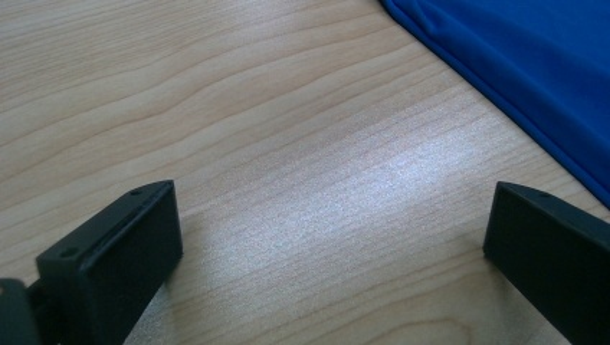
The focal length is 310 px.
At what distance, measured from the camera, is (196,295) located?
9.1 cm

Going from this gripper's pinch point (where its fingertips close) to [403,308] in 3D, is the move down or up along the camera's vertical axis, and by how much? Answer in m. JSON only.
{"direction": "down", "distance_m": 0.031}

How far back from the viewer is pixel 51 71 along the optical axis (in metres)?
0.130

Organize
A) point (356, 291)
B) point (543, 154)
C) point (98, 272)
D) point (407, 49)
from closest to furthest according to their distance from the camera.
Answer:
point (98, 272) → point (356, 291) → point (543, 154) → point (407, 49)

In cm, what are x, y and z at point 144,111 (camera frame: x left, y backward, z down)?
(6.2, -12.0, -2.4)

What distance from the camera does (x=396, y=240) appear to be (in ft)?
0.321

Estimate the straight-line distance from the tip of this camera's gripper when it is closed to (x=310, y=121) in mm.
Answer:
28

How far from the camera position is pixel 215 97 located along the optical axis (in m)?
0.124

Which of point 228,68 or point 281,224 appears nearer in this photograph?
point 281,224

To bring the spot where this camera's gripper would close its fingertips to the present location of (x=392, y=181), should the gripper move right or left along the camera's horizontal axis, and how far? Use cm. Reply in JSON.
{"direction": "right", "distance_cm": 2.0}

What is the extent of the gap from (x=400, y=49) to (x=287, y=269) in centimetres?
10.4

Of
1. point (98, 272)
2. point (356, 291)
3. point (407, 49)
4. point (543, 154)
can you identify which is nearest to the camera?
point (98, 272)

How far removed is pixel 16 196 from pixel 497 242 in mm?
150

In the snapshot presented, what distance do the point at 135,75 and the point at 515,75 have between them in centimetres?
15.3

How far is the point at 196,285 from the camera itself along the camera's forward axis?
0.301ft

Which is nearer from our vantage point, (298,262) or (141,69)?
(298,262)

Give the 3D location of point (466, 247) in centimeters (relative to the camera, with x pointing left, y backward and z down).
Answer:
(-5.0, -9.7, 2.3)

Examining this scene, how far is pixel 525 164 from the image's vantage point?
0.361 ft

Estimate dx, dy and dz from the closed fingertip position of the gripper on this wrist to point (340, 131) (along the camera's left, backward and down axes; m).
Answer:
(-0.003, -0.003, -0.023)

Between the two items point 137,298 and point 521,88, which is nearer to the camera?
point 137,298

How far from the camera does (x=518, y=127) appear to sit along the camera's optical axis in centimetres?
11.7

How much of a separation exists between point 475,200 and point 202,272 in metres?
0.091

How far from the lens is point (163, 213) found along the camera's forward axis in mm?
74

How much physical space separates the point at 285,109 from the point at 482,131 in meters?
0.075

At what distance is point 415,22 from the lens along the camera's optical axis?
0.140m

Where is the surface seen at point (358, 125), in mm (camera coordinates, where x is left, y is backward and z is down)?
(-20, -117, -18)

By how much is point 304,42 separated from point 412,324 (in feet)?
0.381
